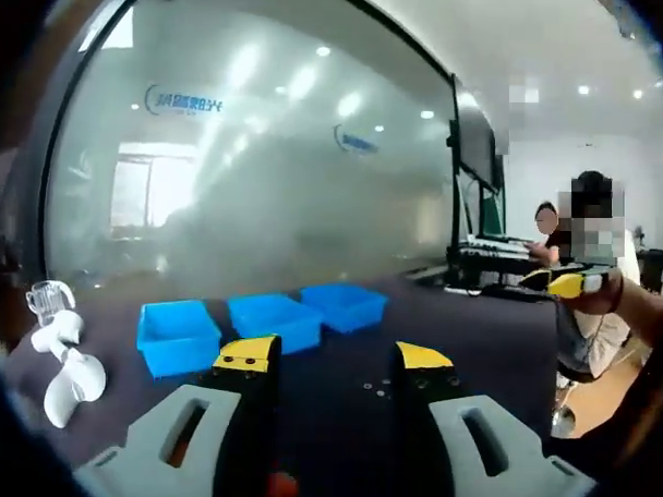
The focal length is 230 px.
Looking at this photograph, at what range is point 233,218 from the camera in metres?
0.584

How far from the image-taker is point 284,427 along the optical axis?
6.79 inches

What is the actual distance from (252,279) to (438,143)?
1.358 meters

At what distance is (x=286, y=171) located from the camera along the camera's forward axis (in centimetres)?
66.4

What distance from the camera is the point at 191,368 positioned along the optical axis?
0.235 metres

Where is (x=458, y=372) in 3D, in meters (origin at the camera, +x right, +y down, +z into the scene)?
(0.172, 0.172, 0.250)

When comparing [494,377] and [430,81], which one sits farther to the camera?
[430,81]

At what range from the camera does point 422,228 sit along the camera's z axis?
3.907 feet

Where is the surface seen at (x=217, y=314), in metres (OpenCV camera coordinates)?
(-0.250, 0.145, 0.451)

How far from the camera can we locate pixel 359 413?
7.77 inches

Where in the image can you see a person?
[582, 234]

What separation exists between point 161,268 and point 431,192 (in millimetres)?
1311

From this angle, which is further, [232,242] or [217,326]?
[232,242]

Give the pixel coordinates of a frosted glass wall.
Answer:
[257, 185]

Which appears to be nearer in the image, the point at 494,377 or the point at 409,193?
the point at 494,377

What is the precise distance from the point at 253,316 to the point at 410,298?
41.5 centimetres

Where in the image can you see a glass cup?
(48, 300)

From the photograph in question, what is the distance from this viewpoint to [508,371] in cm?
22.0

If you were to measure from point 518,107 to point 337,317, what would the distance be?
10.906 ft

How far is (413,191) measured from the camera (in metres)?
1.106
